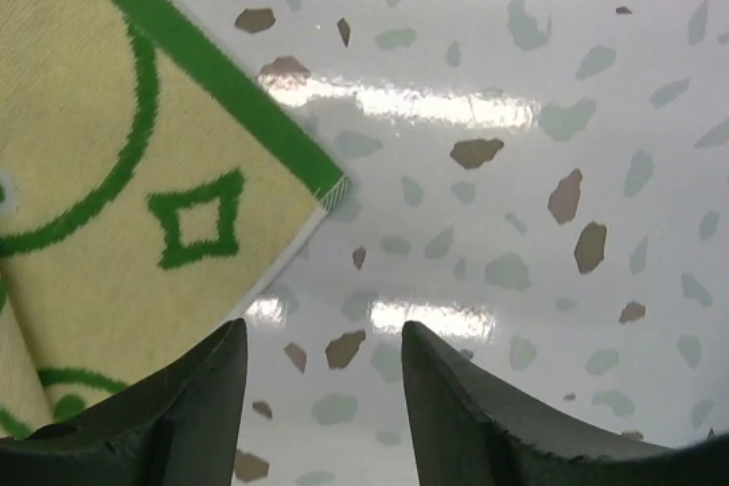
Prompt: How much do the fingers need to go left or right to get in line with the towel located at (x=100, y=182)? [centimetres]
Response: Left by 8.5 centimetres

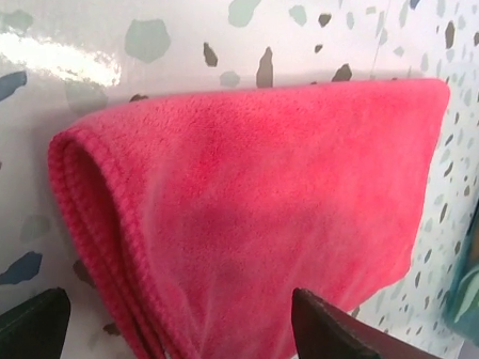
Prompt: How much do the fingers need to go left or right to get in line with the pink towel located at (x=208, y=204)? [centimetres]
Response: Right by 1.2 centimetres

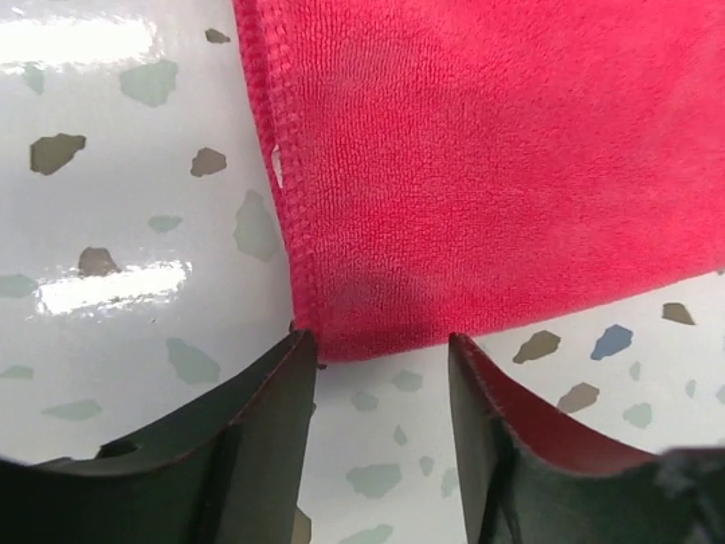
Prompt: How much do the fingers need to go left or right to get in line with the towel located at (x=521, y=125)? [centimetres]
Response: Right by 4.2 centimetres

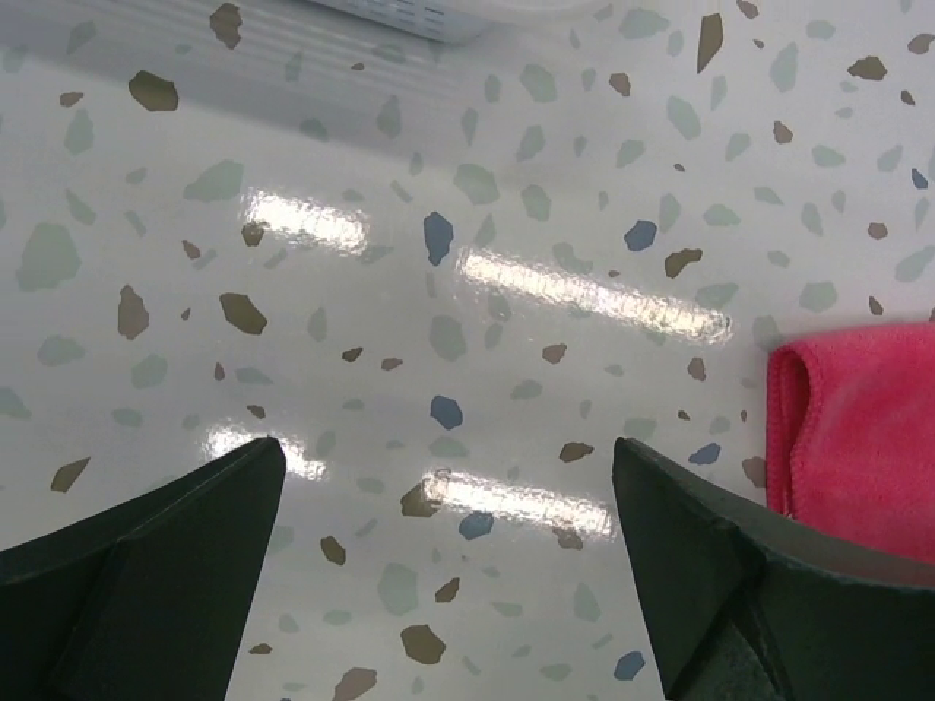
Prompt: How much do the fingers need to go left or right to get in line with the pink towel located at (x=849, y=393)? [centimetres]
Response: Right by 17.1 centimetres

